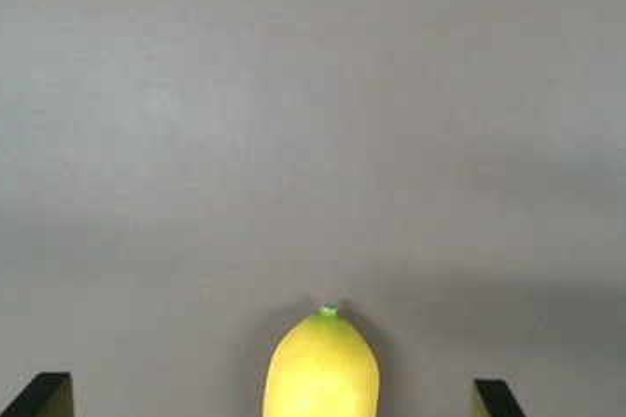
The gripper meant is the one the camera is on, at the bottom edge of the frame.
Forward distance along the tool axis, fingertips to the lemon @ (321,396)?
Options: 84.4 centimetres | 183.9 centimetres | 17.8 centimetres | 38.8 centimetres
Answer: 17.8 centimetres
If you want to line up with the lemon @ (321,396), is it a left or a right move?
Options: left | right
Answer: right
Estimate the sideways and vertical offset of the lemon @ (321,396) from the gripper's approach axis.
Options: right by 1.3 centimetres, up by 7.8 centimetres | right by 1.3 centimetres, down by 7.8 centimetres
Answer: right by 1.3 centimetres, down by 7.8 centimetres
